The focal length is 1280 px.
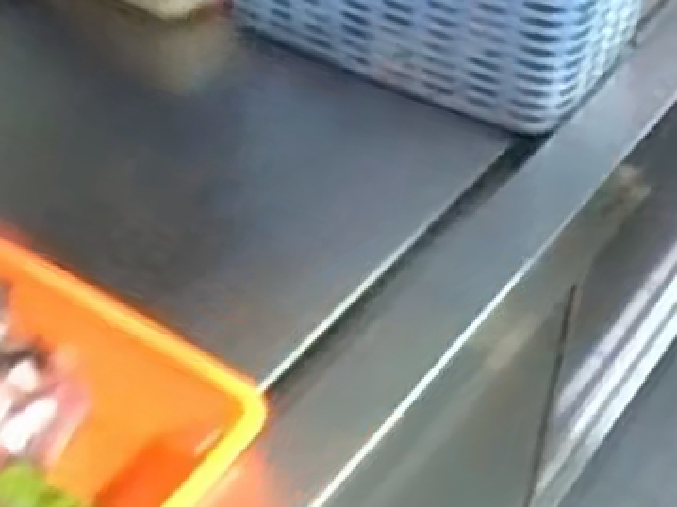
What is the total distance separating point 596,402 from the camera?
70.55 inches

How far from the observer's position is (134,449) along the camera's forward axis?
3.173 ft

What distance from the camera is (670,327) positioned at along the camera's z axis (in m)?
1.891

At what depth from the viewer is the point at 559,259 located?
1.145m

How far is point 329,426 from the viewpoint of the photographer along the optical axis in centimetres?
104.0

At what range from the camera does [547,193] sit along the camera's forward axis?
1159 mm

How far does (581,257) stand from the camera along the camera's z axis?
4.021 feet
